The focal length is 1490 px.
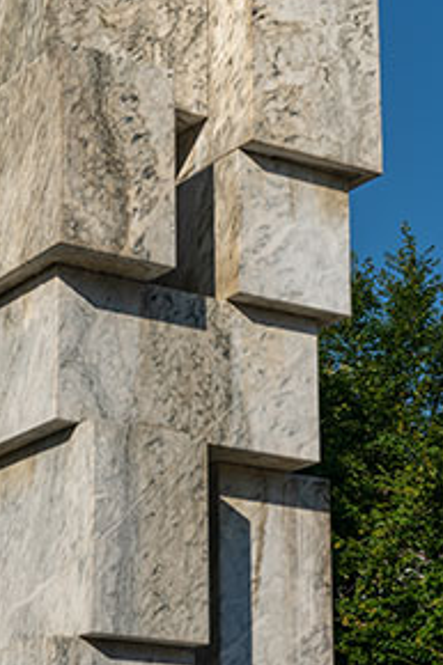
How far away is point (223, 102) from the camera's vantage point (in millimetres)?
5615

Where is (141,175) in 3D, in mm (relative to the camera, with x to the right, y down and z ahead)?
(-276, -536, 5130)

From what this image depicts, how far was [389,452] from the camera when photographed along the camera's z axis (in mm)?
23127

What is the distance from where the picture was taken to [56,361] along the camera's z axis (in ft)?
16.2

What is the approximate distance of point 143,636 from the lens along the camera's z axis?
4.79m

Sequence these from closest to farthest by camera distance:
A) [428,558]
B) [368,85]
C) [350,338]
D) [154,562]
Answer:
[154,562]
[368,85]
[428,558]
[350,338]

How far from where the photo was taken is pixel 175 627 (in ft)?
16.0

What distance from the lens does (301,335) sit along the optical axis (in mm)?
5557

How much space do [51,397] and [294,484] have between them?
3.67 ft

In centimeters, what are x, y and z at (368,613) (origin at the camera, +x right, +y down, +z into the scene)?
(207, 395, 2072)

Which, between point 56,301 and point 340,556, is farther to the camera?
point 340,556

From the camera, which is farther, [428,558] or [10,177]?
[428,558]

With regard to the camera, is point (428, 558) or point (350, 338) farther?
point (350, 338)

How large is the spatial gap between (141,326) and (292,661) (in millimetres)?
1353

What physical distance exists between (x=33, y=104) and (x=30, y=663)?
1910mm

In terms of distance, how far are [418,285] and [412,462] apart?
459cm

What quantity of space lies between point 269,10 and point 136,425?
1.68m

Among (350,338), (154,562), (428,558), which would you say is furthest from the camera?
(350,338)

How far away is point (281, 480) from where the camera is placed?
5.54 metres

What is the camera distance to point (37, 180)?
509 cm

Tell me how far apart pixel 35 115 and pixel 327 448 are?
61.2 ft

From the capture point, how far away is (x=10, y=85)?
5.36 m

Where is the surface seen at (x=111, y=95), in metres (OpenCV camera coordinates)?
(-0.38, -0.81, 5.12)
